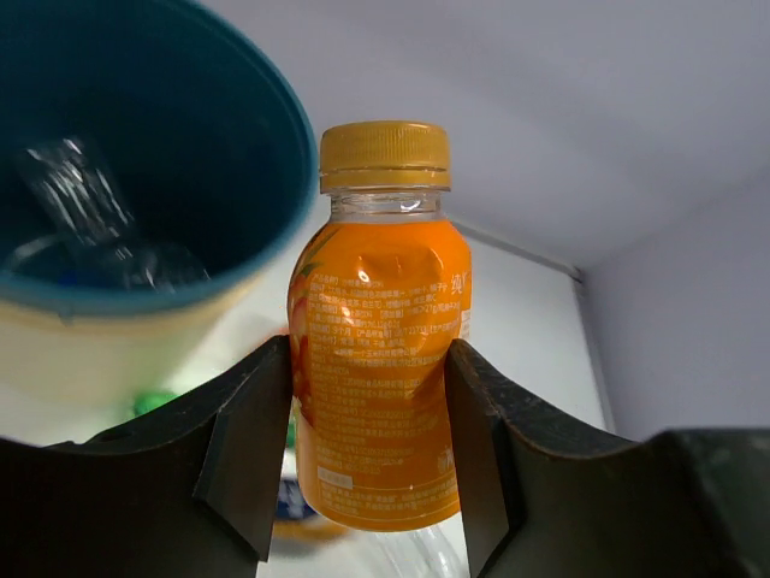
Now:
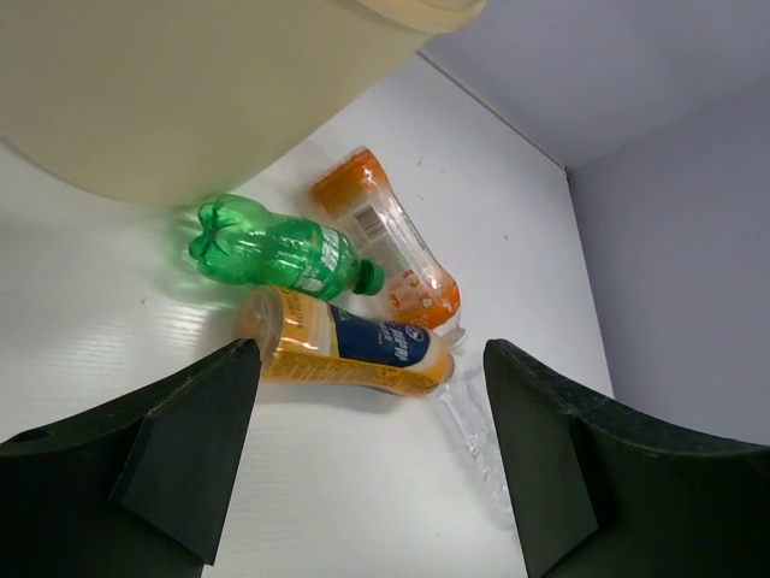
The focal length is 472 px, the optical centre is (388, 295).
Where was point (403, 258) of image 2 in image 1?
hidden
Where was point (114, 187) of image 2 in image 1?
[67, 397]
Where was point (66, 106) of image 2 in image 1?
[9, 370]
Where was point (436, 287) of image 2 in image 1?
hidden
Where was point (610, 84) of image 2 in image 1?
[589, 198]
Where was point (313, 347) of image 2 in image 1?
hidden
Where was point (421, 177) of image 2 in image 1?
hidden
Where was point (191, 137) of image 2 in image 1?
[86, 380]
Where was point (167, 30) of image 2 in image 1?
[24, 352]
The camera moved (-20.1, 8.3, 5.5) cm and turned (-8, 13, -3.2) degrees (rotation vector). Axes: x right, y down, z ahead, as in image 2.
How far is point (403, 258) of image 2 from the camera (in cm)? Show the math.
Match in image 1: hidden, so can't triangulate
Estimated depth ≈ 42.1 cm
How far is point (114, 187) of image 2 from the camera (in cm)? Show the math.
Match in image 1: (67, 397)
Lens distortion: small
Without the rotation = (67, 397) rotated by (8, -13, 3.2) degrees = (-117, 319)
Disparity in x = -117 - 114 = -231 px
Pixels from centre = -117 - 388 = -505 px
Depth = (focal length · move right - pixels from centre · move ahead) / disparity = (472 · (-20.1) - (-505) · 5.5) / (-231) = (-9487.2 - (-2777.5)) / (-231) = -6709.7 / (-231) = 29.0 cm
